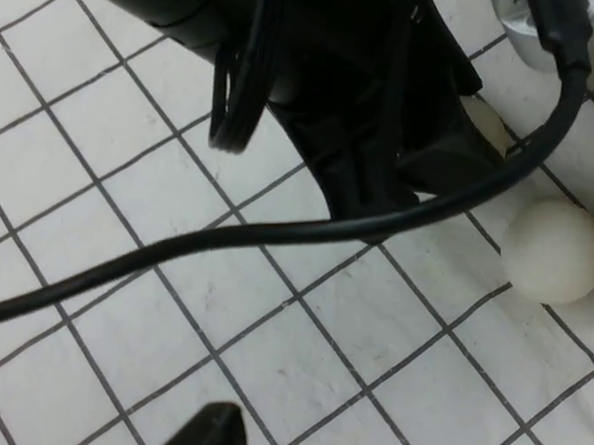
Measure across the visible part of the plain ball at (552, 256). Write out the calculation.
Physical span ~ 3.9 cm
Endpoints: (531, 299), (577, 207)
Apparent span = sqrt((577 - 531)**2 + (299 - 207)**2) = 103 px
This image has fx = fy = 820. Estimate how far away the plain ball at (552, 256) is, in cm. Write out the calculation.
Distance from the camera = focal length * physical span / apparent span = 820 * 3.9 / 103 = 31.0 cm
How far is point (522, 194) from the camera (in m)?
0.34
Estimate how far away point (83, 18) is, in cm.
38.6
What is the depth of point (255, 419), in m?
0.31
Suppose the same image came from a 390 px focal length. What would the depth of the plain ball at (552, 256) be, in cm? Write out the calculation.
Distance from the camera = focal length * physical span / apparent span = 390 * 3.9 / 103 = 14.8 cm
